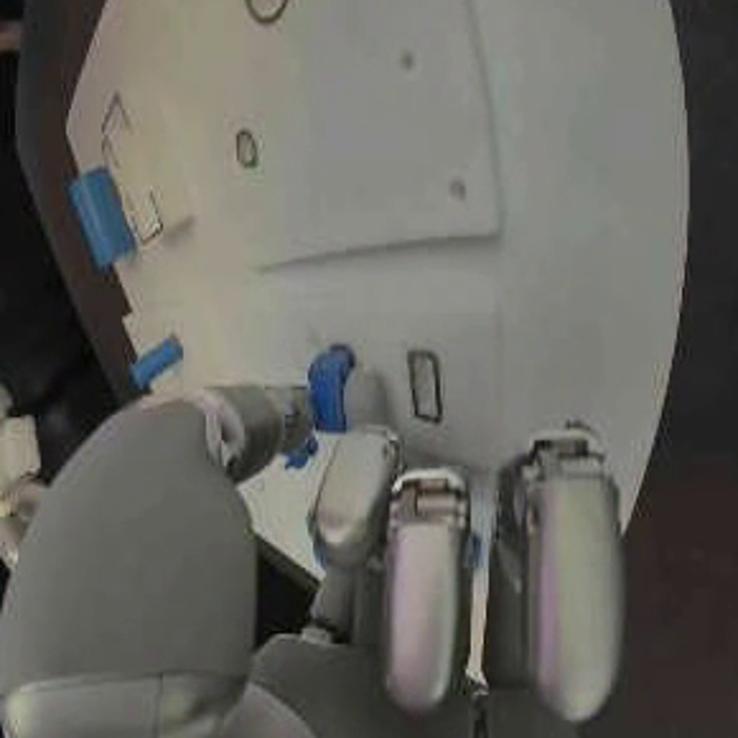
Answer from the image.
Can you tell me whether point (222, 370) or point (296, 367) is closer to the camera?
Pretty sure it's point (296, 367).

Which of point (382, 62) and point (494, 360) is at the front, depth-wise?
That's point (382, 62).

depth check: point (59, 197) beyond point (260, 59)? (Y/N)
Y

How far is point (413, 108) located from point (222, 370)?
Estimated: 6.9 in.

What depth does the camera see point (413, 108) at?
Close to 3.5 in.

